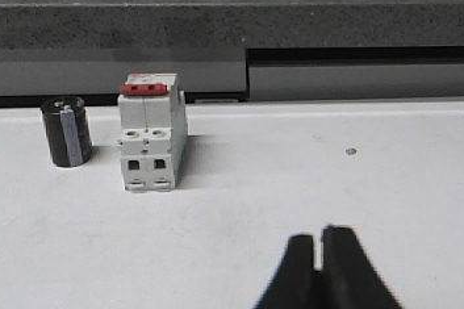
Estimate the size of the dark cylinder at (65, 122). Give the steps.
Physical span ≈ 5.3 cm
Edges: (60, 96), (75, 166)
Span in pixels = √((75 − 60)² + (166 − 96)²) = 72 px
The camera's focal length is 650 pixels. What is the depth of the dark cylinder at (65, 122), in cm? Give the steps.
Distance = focal length × physical span ÷ span in pixels = 650 × 5.3 ÷ 72 = 47.8 cm
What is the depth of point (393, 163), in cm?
49.2
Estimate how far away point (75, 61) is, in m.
0.560
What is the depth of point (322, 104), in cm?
57.9
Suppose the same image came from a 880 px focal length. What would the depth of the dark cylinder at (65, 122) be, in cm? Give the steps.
Distance = focal length × physical span ÷ span in pixels = 880 × 5.3 ÷ 72 = 64.8 cm
